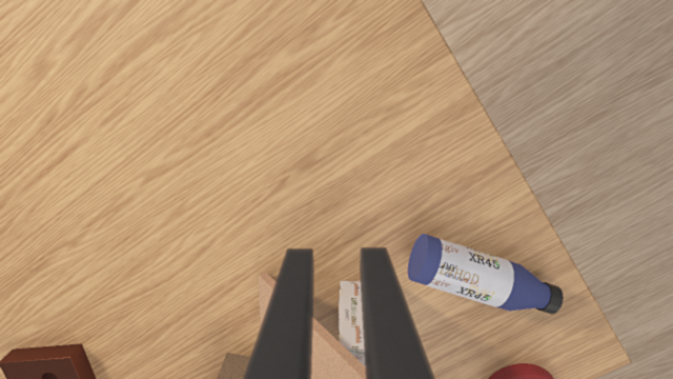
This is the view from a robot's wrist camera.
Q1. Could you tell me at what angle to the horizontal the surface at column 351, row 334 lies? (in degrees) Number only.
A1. 90

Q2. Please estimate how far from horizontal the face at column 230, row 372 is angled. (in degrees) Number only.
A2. 90

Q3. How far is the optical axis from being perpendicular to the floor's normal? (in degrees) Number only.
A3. 69

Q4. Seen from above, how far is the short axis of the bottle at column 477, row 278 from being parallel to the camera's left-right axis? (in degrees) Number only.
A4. 75

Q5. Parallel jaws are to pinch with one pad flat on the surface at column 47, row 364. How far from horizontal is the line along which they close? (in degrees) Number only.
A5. 88

